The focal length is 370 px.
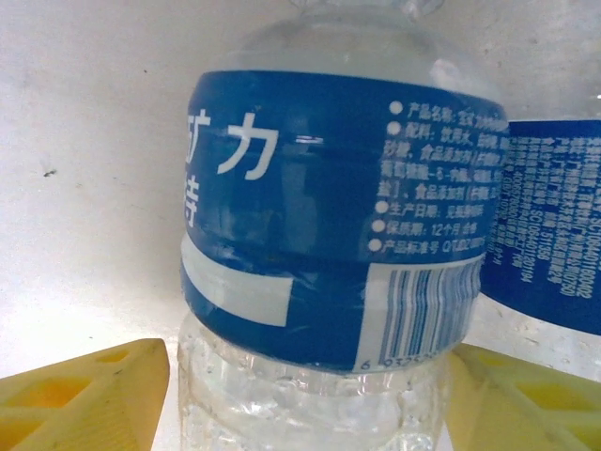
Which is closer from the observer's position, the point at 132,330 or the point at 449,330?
the point at 449,330

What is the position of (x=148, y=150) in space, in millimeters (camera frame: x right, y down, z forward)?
(-44, -22, 107)

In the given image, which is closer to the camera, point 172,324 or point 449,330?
point 449,330

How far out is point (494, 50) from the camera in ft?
0.356

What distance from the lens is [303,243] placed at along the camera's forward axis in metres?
0.055

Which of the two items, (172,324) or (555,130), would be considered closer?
(555,130)

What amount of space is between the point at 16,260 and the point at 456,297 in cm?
12.3

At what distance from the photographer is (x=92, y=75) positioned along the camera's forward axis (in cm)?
10.2

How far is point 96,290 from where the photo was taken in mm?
116

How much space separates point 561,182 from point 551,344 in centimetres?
9.0

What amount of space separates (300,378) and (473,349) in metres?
0.042

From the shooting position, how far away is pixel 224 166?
6.1 cm

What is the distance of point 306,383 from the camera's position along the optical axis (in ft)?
0.228

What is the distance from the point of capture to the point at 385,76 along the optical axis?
0.052 metres

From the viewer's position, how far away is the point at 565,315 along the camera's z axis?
0.244 ft

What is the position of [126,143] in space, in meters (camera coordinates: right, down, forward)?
(-0.050, -0.024, 0.107)

